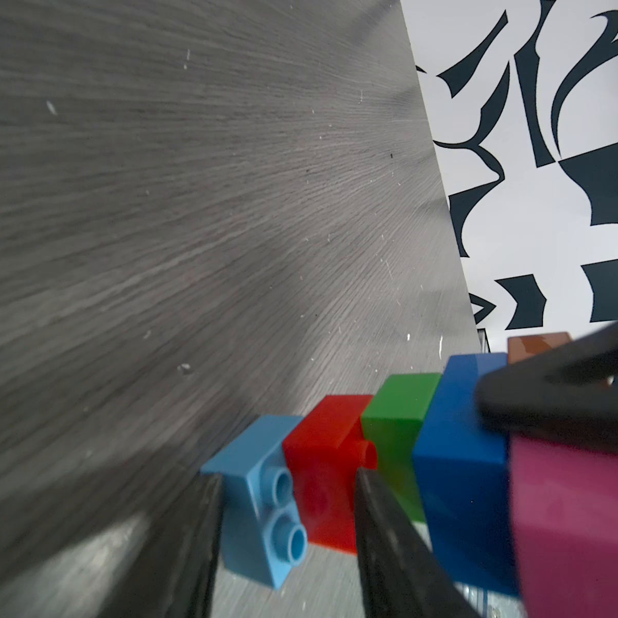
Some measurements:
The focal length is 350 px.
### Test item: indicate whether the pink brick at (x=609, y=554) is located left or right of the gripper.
right

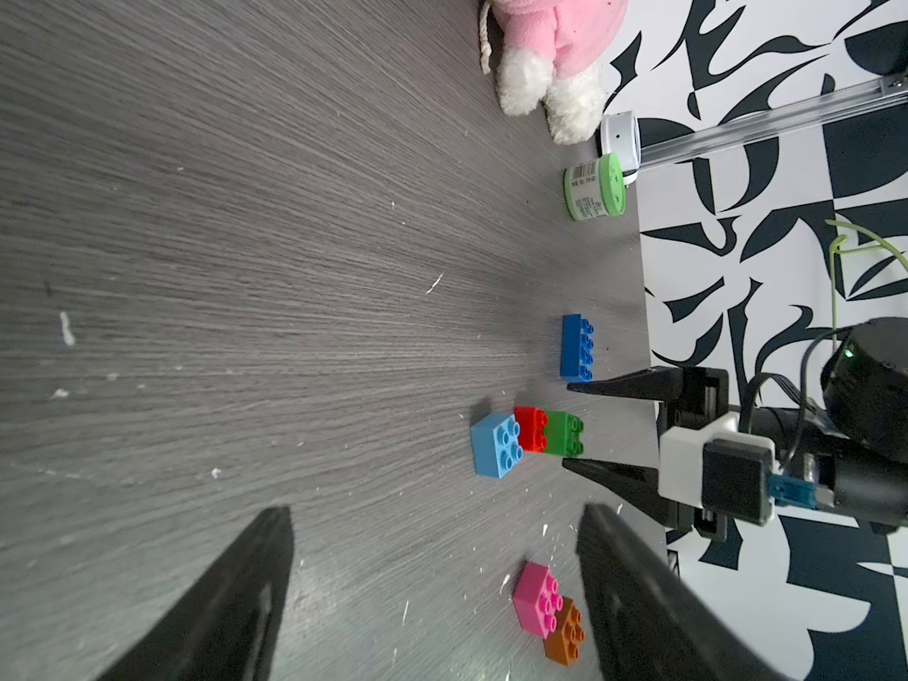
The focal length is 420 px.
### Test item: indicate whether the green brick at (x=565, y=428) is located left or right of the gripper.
right

